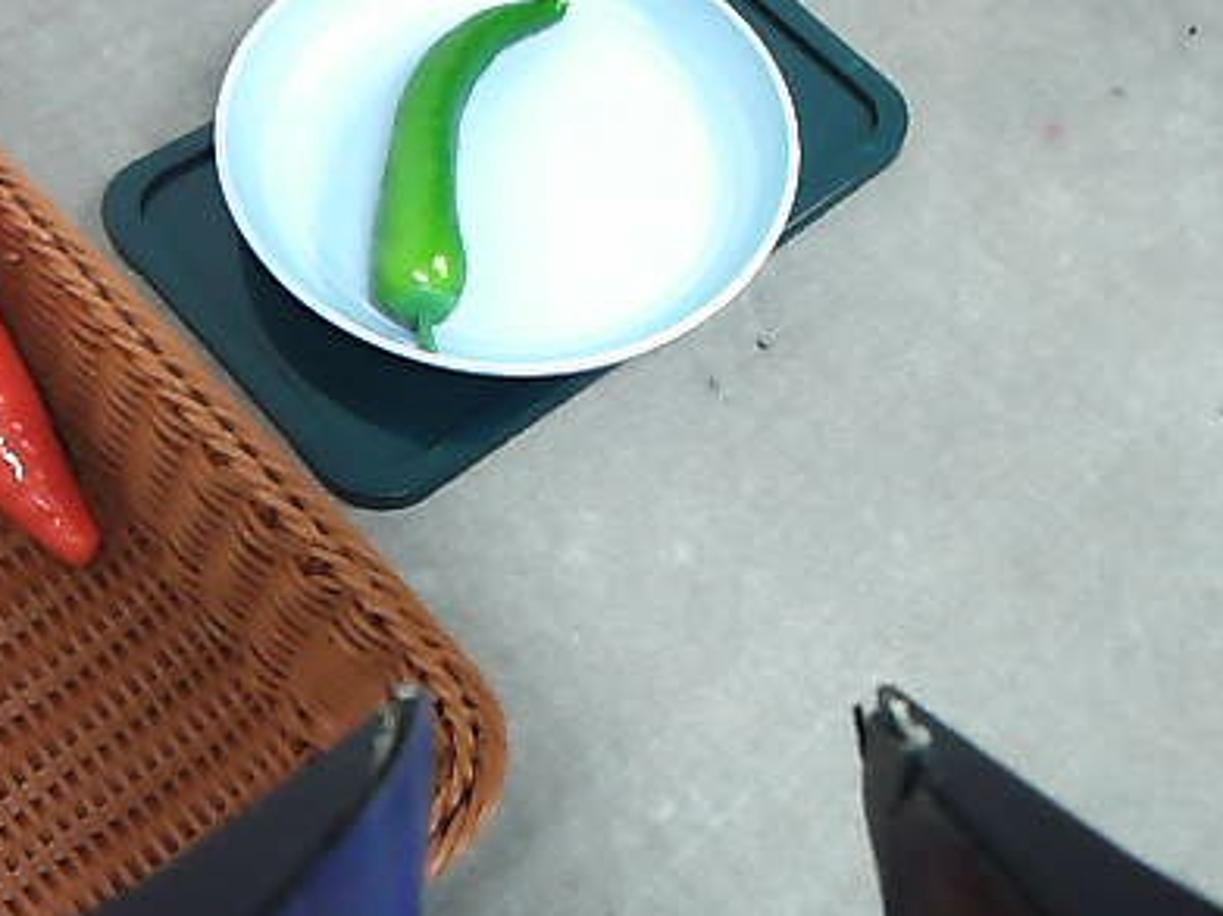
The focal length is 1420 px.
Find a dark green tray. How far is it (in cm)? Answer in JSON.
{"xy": [383, 426], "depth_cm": 45.8}
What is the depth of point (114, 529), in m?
0.423
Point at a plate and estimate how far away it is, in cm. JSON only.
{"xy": [633, 154], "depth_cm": 52.2}
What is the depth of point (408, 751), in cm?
11.6
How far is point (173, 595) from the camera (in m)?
0.416
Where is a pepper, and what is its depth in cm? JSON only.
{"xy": [417, 239], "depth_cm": 45.8}
